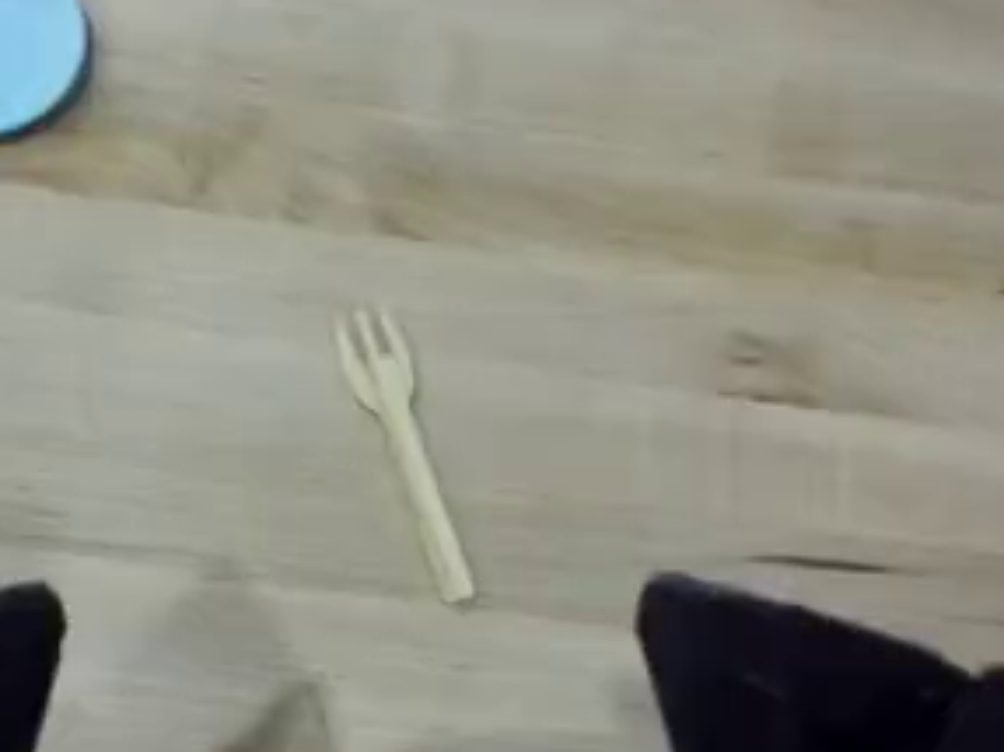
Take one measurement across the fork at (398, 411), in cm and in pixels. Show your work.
Actual size ≈ 11.5 cm
Endpoints: (354, 309), (478, 595)
Size in pixels = √((478 − 354)² + (595 − 309)²) = 312 px
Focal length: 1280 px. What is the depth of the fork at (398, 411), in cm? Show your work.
Depth = focal length × actual size ÷ size in pixels = 1280 × 11.5 ÷ 312 = 47.2 cm
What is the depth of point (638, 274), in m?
0.483
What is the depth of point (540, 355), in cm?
47.6
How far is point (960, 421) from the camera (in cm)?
47.6
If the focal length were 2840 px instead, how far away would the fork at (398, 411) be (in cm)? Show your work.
Depth = focal length × actual size ÷ size in pixels = 2840 × 11.5 ÷ 312 = 104.7 cm
